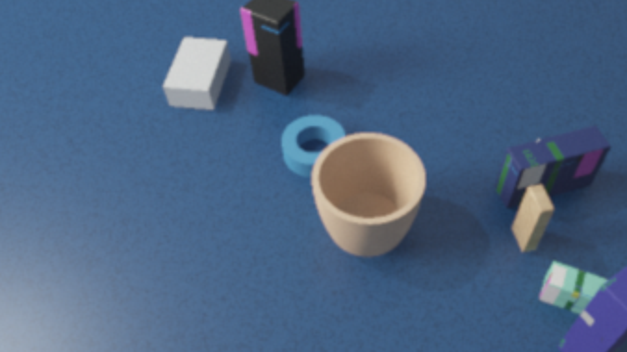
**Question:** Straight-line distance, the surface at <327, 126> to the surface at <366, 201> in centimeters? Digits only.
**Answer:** 8.0

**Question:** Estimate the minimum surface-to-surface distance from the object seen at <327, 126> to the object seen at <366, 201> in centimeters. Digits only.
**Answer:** 2.3

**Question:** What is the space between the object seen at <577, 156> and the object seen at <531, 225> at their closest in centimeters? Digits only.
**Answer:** 1.9

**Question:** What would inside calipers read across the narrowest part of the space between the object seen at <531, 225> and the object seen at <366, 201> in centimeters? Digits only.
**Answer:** 7.8

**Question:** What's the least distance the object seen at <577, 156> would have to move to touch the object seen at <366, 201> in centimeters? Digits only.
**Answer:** 7.5

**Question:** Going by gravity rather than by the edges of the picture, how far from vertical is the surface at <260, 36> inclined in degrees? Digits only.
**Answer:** 0

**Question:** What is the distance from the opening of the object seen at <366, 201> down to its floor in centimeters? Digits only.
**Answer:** 6.3

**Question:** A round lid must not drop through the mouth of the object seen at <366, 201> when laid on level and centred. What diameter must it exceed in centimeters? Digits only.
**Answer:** 7.6

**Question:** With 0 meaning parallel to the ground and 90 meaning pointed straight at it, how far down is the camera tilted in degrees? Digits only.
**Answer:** 53

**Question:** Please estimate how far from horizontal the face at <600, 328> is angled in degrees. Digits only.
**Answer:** 90

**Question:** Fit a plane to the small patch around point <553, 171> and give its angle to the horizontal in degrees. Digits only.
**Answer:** 89

